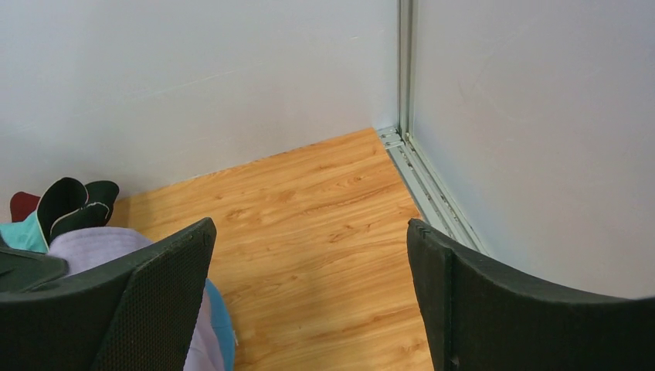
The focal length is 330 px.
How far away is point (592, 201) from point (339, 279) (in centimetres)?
37.6

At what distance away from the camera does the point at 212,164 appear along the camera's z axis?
31.18 inches

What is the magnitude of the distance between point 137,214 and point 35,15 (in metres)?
0.413

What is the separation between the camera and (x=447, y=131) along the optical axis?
2.075 feet

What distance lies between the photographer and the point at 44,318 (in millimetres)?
58

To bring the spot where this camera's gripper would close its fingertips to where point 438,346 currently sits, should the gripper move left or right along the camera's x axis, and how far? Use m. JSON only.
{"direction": "right", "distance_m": 0.044}

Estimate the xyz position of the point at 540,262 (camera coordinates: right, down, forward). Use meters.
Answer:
(0.306, 0.111, 0.466)

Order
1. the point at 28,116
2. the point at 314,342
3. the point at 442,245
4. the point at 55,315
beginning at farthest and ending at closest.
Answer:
1. the point at 28,116
2. the point at 314,342
3. the point at 442,245
4. the point at 55,315

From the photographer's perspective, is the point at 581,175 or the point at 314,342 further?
the point at 314,342

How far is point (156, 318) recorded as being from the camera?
9.7 centimetres

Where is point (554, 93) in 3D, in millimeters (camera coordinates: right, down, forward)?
(249, -97, 355)

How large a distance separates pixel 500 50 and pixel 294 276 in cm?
47.0

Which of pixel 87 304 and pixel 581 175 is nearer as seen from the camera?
pixel 87 304

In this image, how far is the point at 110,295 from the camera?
7.6 cm

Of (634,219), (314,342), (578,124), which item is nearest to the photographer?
(634,219)

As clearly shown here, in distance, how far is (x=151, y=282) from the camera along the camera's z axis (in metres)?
0.094

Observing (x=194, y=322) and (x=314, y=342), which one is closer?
(x=194, y=322)

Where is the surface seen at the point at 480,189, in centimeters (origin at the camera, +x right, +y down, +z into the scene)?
(27.1, 1.1, 57.6)

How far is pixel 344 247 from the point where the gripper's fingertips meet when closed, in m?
0.481

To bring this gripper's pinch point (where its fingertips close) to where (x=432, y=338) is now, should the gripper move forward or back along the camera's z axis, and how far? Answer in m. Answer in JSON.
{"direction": "back", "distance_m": 0.034}

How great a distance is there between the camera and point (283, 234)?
65.9cm

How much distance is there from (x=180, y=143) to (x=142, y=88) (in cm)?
14.3

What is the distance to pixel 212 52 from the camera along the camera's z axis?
60.9 centimetres

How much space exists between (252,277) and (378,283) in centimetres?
22.7

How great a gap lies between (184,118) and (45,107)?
0.237m

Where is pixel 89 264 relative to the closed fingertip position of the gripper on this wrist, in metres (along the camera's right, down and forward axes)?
(-0.179, 0.044, 0.109)

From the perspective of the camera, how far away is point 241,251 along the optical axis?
2.125 feet
